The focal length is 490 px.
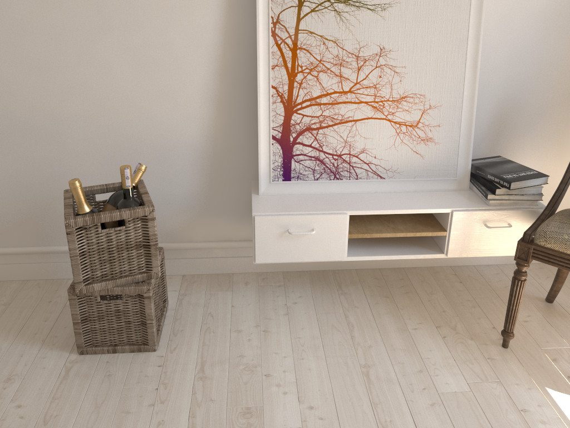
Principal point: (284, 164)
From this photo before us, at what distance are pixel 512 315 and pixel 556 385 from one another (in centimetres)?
24

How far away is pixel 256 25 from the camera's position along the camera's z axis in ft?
5.87

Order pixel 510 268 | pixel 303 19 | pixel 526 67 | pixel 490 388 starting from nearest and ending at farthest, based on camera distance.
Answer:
pixel 490 388, pixel 303 19, pixel 526 67, pixel 510 268

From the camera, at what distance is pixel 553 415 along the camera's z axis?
1.49 m

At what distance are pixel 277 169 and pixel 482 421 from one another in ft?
3.53

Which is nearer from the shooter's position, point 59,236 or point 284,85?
point 284,85

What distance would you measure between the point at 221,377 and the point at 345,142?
3.14ft

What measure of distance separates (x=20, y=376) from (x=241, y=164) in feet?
3.54

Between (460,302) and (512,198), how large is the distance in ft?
1.62

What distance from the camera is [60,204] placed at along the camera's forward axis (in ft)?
6.77

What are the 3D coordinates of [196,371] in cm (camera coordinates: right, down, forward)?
(-30, 70, 165)

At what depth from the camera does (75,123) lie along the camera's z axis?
1954mm

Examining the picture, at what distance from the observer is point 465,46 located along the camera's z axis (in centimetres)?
187

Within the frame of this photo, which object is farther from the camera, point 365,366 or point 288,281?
point 288,281

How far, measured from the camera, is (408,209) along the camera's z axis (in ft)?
5.99

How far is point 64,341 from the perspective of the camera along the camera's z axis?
5.87 feet

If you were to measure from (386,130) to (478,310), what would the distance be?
817mm

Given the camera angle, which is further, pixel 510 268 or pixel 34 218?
pixel 510 268

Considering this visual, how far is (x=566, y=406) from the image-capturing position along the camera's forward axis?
5.00 feet

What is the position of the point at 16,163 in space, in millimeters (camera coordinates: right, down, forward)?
(-1089, -6, 1992)

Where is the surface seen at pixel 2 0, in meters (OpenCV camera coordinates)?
(-1.03, -0.60, 1.78)

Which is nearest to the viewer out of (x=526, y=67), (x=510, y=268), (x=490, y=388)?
(x=490, y=388)

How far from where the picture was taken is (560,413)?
4.92 feet
